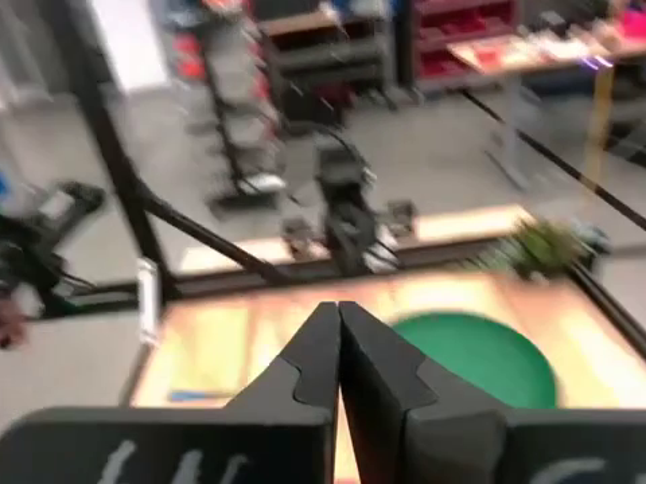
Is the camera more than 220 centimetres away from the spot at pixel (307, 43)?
Yes
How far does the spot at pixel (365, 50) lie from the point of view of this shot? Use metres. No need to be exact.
4.08
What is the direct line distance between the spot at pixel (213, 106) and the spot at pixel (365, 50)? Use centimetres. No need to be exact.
206
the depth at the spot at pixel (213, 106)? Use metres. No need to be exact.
2.60
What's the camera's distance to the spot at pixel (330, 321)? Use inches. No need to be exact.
4
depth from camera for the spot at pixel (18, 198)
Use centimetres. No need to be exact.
82
